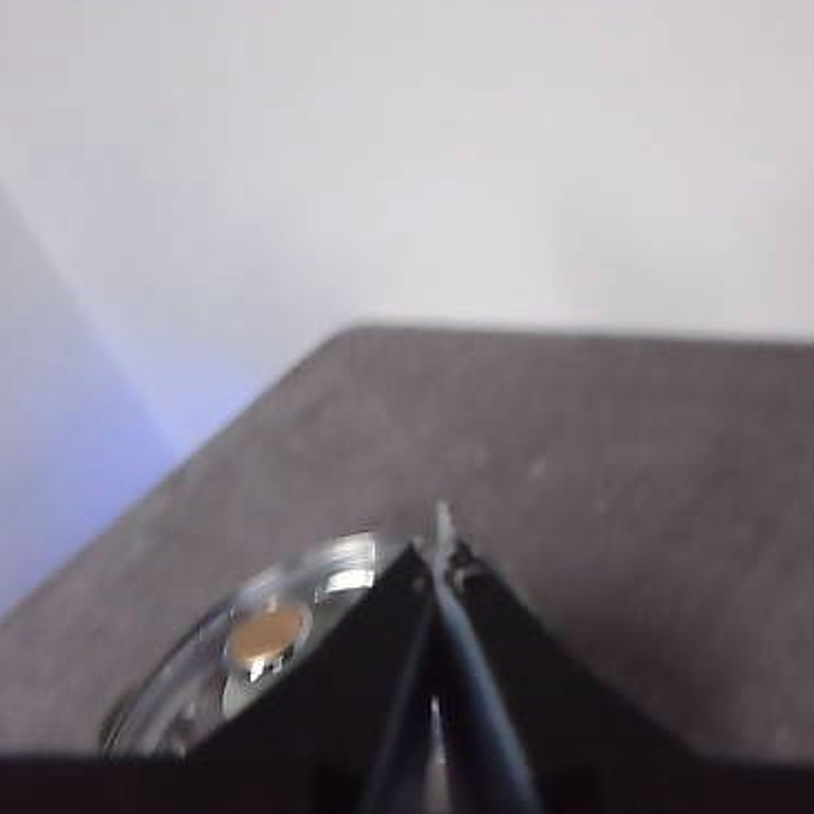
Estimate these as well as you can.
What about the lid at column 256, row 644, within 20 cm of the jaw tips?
no
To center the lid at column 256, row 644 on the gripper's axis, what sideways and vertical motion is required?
8.8 cm to the left, then 22.6 cm down
